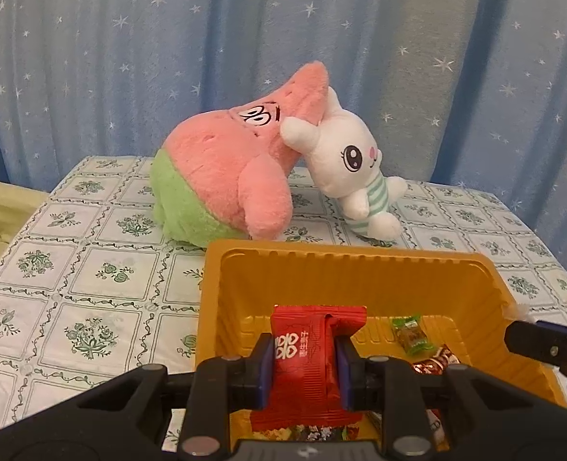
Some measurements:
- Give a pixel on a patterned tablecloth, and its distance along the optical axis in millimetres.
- (50, 287), 309 millimeters
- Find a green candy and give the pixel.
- (410, 336)
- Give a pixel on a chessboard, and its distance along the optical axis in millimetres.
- I can't spot any chessboard.
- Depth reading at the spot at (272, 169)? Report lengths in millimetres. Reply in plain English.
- About 345 millimeters from the camera.
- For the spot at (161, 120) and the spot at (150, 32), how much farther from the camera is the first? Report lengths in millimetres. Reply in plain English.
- Depth difference is 108 millimeters.
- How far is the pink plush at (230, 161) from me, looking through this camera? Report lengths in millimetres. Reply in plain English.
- That's 341 millimeters.
